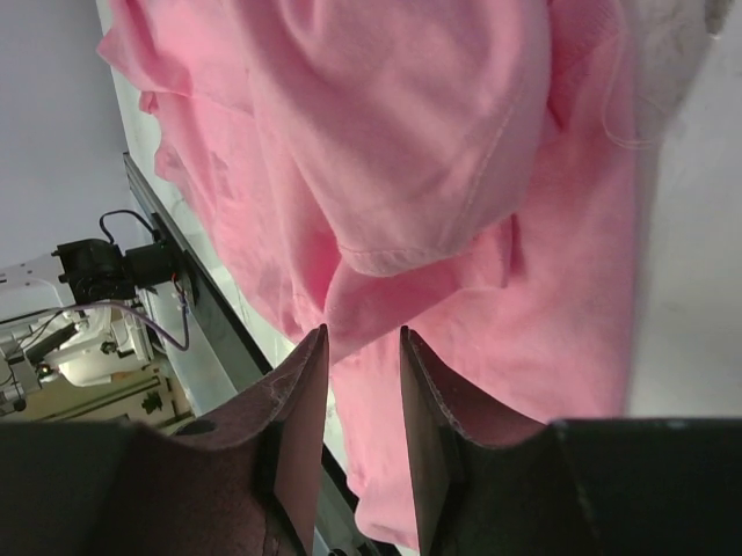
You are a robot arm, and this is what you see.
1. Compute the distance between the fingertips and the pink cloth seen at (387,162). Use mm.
60 mm
